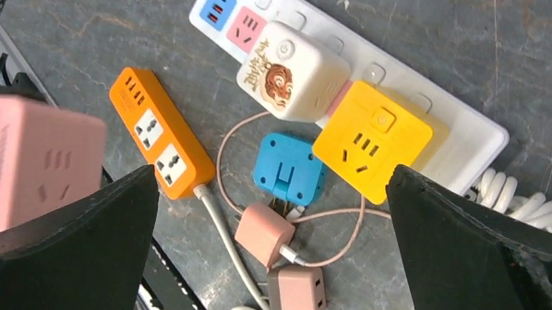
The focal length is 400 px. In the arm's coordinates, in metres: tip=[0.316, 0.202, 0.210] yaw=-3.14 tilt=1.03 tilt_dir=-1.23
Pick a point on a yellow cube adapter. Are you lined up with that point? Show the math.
Yellow cube adapter: at (380, 135)
Going straight down, the gripper lands at: (363, 162)
Offset right in the image: about 0.011 m
Offset up in the image: about 0.017 m
Image right, in the arm's axes = (cos(yaw), sin(yaw)) = (cos(-3.14), sin(-3.14)) = (-1.000, -0.002)
Image up, in the arm's axes = (-sin(yaw), cos(yaw)) = (0.002, -1.000)
Move = offset right * image right + offset up * image up = 0.011 * (-1.000, -0.002) + 0.017 * (0.002, -1.000) = (-0.011, -0.017) m
New position = tip + move = (0.316, 0.202) + (-0.011, -0.017) = (0.305, 0.185) m
Length of the move = sqrt((-0.011)^2 + (-0.017)^2) = 0.02025 m
Lined up (within 0.02 m)? 0.02025 >= 0.02, so no
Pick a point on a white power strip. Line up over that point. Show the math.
White power strip: at (245, 1)
Going straight down, the gripper lands at: (363, 162)
Offset right in the image: about -0.129 m
Offset up in the image: about 0.144 m
Image right, in the arm's axes = (cos(yaw), sin(yaw)) = (cos(-3.14), sin(-3.14)) = (-1.000, -0.002)
Image up, in the arm's axes = (-sin(yaw), cos(yaw)) = (0.002, -1.000)
Move = offset right * image right + offset up * image up = -0.129 * (-1.000, -0.002) + 0.144 * (0.002, -1.000) = (0.129, -0.144) m
New position = tip + move = (0.316, 0.202) + (0.129, -0.144) = (0.445, 0.058) m
Length of the move = sqrt(0.129^2 + (-0.144)^2) = 0.193 m
Lined up to begin with (within 0.02 m)? 0.193 >= 0.02, so no
